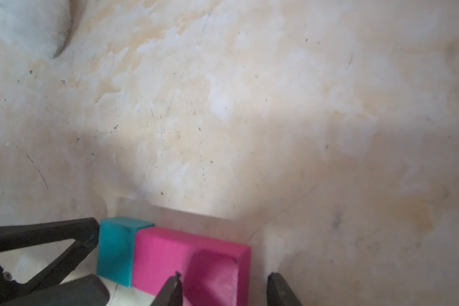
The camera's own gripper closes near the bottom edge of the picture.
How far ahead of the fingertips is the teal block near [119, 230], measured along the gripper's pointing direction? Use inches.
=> 1.2 inches.
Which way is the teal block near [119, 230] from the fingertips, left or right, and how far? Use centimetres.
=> Left by 5.7 centimetres.
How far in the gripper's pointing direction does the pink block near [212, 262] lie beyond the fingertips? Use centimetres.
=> 0.6 centimetres.
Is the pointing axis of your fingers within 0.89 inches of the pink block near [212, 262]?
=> Yes.
